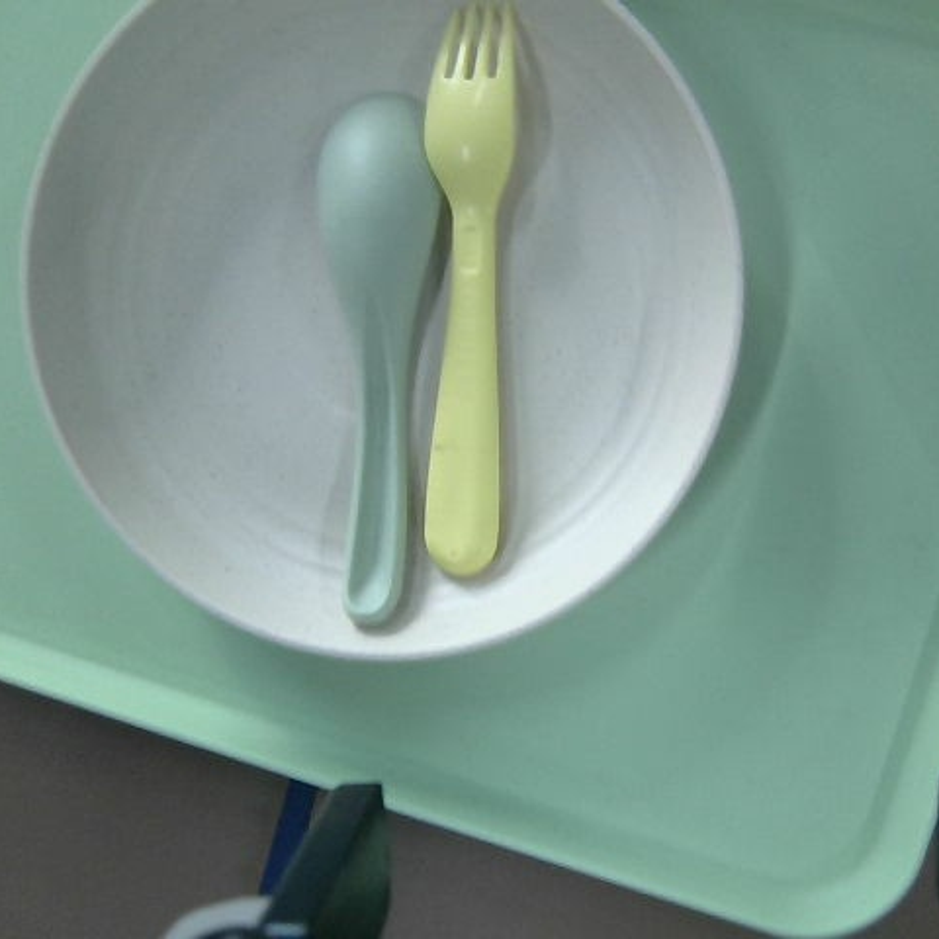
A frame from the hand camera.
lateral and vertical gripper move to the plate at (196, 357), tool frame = left by 12.8 centimeters, up by 8.0 centimeters
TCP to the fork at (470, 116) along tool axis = 10.4 centimeters
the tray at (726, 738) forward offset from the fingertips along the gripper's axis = 11.0 centimeters
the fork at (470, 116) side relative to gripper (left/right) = left
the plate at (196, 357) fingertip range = 19.0 centimeters
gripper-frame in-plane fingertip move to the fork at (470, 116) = left by 4.6 centimeters, up by 14.6 centimeters
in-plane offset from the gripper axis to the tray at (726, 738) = right by 2.8 centimeters, down by 3.4 centimeters
